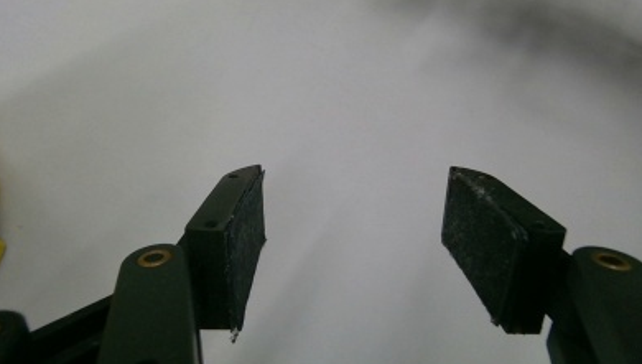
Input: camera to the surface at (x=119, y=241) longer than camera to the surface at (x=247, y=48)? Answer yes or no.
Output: no
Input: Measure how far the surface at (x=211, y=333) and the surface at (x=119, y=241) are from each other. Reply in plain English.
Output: About 0.061m.
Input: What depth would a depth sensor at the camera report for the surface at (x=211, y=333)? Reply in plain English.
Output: The surface at (x=211, y=333) sits about 0.153m away.
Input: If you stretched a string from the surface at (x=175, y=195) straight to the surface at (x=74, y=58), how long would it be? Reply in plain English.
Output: They're about 0.107m apart.
